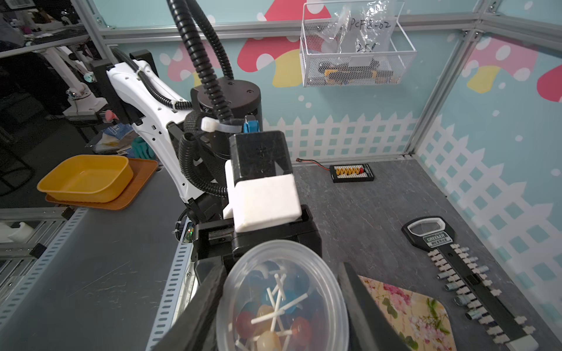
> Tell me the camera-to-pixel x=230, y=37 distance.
54.2 cm.
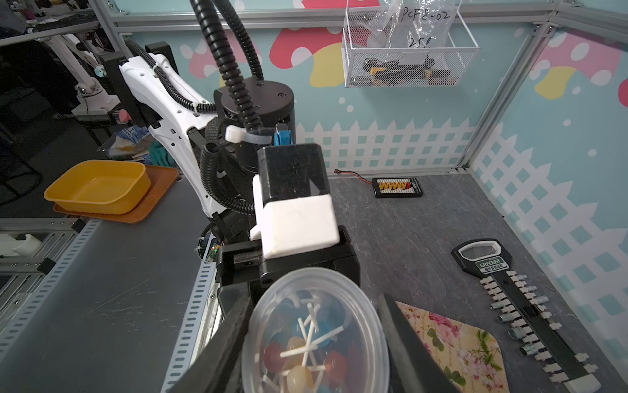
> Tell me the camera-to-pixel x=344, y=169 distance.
85.2 cm.
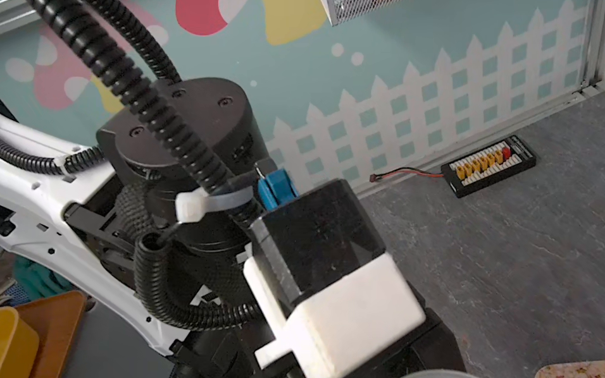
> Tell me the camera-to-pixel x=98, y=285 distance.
45.4 cm.
